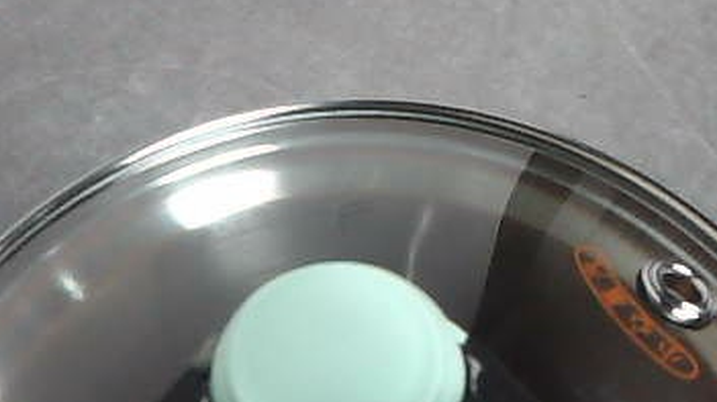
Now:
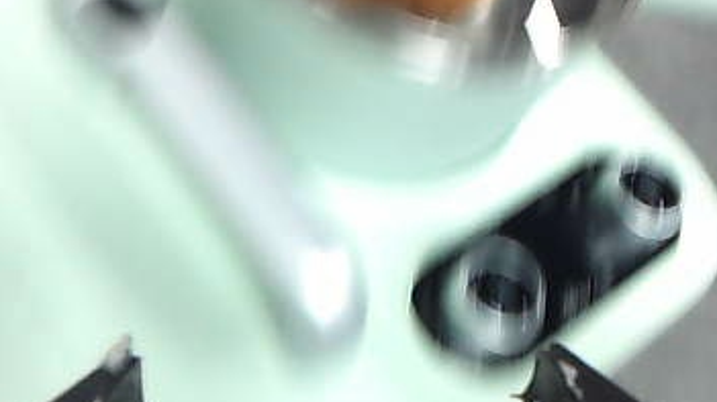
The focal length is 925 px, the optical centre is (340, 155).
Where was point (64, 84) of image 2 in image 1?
out of view
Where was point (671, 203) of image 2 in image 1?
out of view
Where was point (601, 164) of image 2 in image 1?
out of view
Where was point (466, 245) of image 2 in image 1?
out of view
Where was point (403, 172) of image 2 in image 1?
out of view
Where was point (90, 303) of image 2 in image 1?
out of view
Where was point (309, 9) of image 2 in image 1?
out of view
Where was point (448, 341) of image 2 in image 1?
out of view
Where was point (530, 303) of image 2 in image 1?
out of view
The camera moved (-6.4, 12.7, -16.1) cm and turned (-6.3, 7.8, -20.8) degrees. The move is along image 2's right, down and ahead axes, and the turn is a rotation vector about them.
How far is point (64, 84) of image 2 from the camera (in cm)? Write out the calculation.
Same point in image 1: out of view, so can't triangulate
Estimated depth ≈ 30.1 cm
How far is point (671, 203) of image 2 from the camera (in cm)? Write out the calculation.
Same point in image 1: out of view, so can't triangulate
Estimated depth ≈ 35.4 cm
